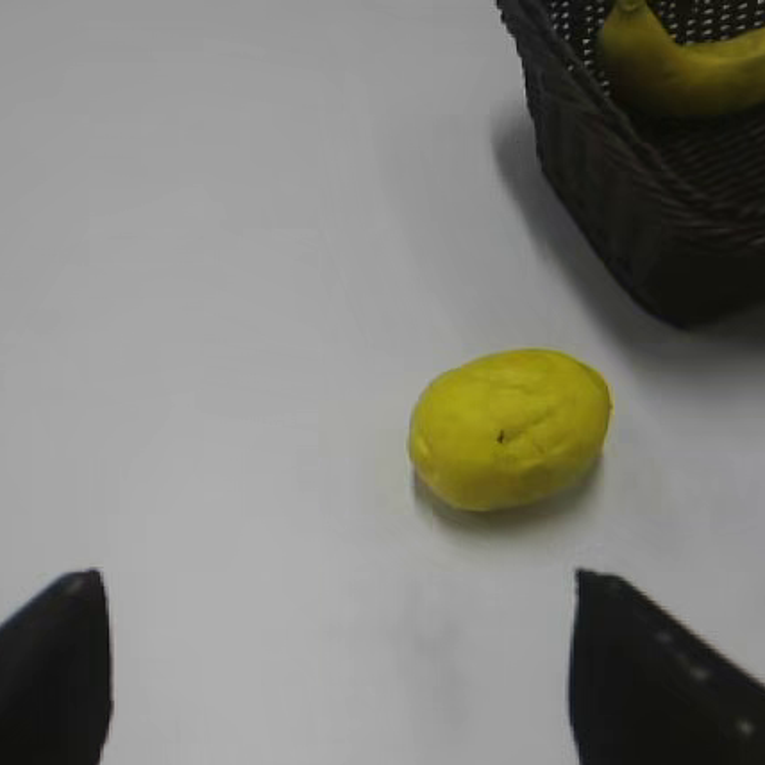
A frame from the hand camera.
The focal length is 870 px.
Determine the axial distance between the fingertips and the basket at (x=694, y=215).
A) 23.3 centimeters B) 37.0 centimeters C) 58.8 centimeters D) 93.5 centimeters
A
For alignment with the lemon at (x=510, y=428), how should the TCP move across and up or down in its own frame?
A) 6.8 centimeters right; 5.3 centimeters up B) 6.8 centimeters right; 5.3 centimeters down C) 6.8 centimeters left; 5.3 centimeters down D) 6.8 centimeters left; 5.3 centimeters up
B
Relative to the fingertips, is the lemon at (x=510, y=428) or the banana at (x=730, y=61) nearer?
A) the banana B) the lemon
B
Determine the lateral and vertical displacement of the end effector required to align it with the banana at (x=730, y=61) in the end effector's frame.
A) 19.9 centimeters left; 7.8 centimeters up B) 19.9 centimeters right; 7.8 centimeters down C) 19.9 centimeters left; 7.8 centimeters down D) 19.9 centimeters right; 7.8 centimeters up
D
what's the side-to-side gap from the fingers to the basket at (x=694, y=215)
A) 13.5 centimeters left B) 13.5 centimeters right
B
